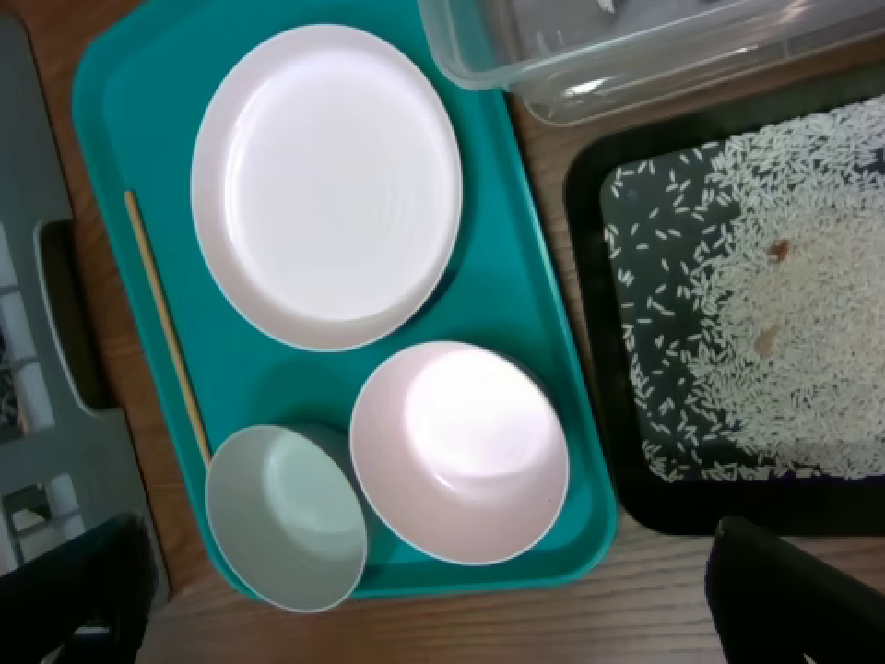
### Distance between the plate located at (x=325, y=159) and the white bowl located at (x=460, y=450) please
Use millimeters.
192 mm

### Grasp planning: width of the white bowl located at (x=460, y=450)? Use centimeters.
12.7 cm

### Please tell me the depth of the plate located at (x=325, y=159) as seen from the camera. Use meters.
0.360 m

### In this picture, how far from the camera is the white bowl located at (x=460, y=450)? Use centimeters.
35.2 cm

